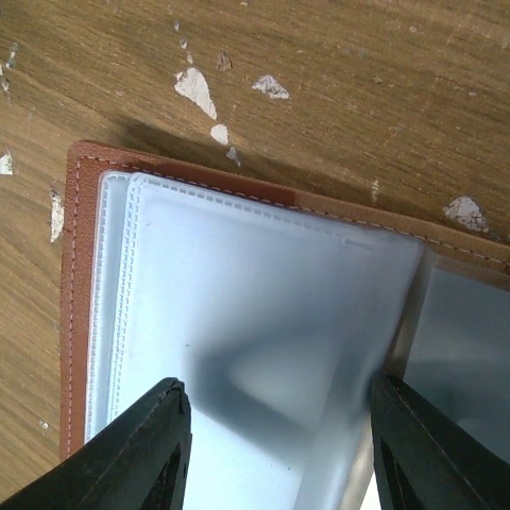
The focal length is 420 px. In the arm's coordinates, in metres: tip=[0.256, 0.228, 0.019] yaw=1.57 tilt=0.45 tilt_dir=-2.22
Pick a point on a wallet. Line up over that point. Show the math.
Wallet: pixel (267, 294)
Spot straight below the gripper: (286, 392)
Error right in the picture ~ -0.004 m
Error up in the picture ~ 0.024 m
Picture right, in the arm's axes = (cos(yaw), sin(yaw)) = (cos(1.57), sin(1.57)) = (0.001, 1.000)
Picture up, in the arm's axes = (-sin(yaw), cos(yaw)) = (-1.000, 0.001)
Move = error right * picture right + error up * picture up = -0.004 * (0.001, 1.000) + 0.024 * (-1.000, 0.001) = (-0.024, -0.004) m
Goal = tip + move = (0.256, 0.228) + (-0.024, -0.004) = (0.232, 0.224) m
Length of the move = sqrt((-0.024)**2 + (-0.004)**2) = 0.024 m
Already lined up (within 0.02 m)? 0.024 >= 0.02, so no
